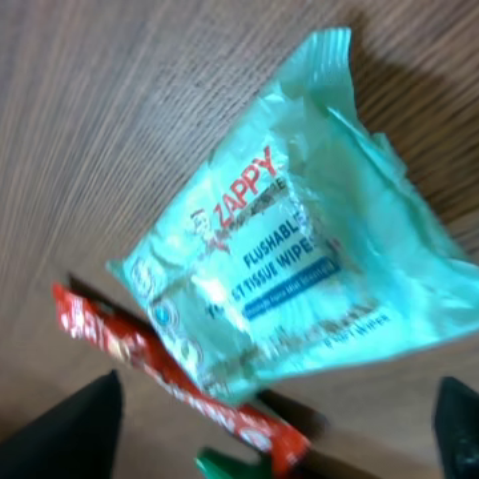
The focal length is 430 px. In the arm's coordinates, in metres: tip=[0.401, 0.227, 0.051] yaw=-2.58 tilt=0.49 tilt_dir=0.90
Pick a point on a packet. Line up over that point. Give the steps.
Packet: pixel (298, 273)
Spot straight below the gripper: (327, 313)
Gap right in the image ≈ -0.009 m
Gap up in the image ≈ 0.010 m
Image right, in the arm's axes = (cos(yaw), sin(yaw)) = (cos(-2.58), sin(-2.58)) = (-0.846, -0.533)
Image up, in the arm's axes = (-sin(yaw), cos(yaw)) = (0.533, -0.846)
Move = gap right × image right + gap up × image up = -0.009 × (-0.846, -0.533) + 0.010 × (0.533, -0.846) = (0.013, -0.004) m
Target = tip + move = (0.401, 0.227) + (0.013, -0.004) = (0.414, 0.223) m
Length of the move = √(0.013² + (-0.004)²) = 0.014 m
Lined up before the move (within 0.02 m)? 0.014 < 0.02, so yes
